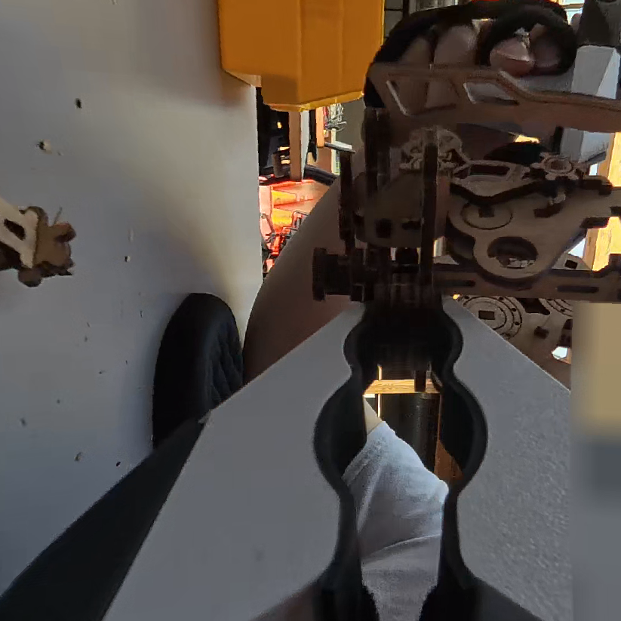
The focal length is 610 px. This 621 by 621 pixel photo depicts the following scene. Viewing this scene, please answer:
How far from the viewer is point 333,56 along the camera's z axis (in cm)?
40.4

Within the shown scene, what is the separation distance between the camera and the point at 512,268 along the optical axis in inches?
5.25

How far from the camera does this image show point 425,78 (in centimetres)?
13.4

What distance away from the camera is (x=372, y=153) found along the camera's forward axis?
0.454 feet

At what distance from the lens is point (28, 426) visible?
0.484ft

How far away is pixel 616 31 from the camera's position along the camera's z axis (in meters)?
0.22

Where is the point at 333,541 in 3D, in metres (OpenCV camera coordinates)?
(0.004, 0.029, 0.074)

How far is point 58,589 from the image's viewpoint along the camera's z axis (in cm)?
7.4

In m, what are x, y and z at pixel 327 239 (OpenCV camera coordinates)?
(0.014, -0.038, 0.332)

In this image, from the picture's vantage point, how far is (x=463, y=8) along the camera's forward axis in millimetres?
254

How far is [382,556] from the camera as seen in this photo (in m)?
0.41
